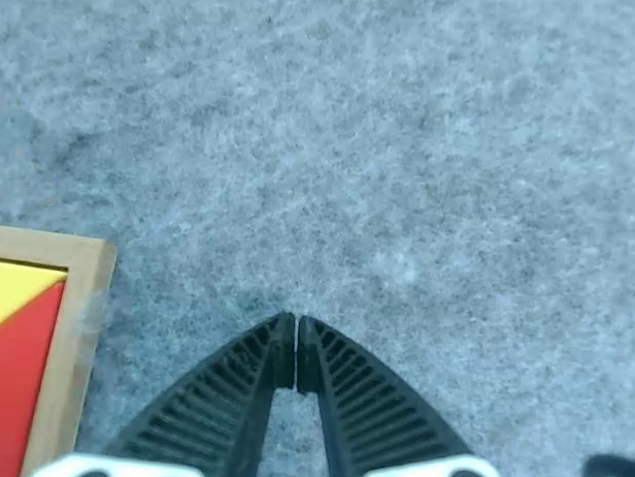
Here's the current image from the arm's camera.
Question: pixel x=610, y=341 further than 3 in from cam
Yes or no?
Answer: Yes.

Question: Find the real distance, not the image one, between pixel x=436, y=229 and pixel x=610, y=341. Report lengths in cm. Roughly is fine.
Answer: Roughly 6 cm.

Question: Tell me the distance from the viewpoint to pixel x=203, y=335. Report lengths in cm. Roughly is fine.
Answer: Roughly 14 cm.

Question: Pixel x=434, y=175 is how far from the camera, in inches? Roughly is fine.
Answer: Roughly 6 in.

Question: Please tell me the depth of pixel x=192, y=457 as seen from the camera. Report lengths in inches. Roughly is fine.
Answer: Roughly 3 in.

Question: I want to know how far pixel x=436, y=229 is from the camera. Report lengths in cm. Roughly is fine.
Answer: Roughly 14 cm.

